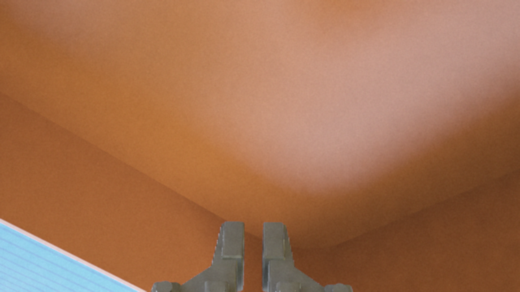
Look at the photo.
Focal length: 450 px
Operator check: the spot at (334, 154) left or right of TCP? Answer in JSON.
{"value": "right"}
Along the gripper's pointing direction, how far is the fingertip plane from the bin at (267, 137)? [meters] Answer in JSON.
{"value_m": 0.068}
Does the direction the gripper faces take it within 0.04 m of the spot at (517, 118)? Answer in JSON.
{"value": false}
